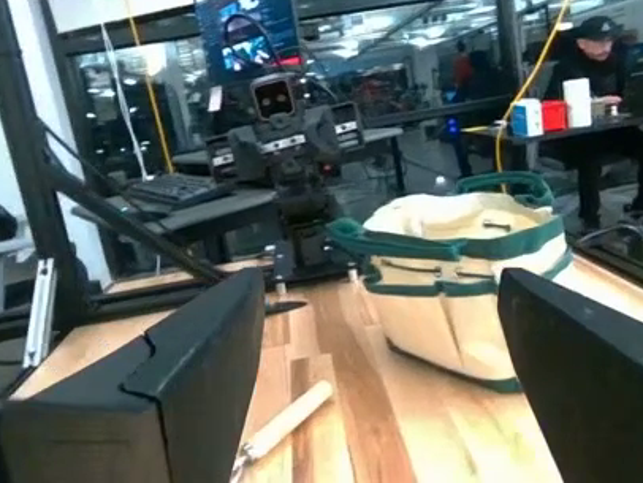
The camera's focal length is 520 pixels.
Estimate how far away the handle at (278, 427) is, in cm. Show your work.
True size ≈ 9.3 cm
Endpoints: (249, 453), (329, 383)
Apparent size = √((329 - 249)² + (453 - 383)²) = 106 px
Depth = focal length × true size / apparent size = 520 × 9.3 / 106 = 45.6 cm
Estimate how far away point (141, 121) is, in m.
3.646
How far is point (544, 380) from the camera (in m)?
0.088
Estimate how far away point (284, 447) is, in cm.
41.5
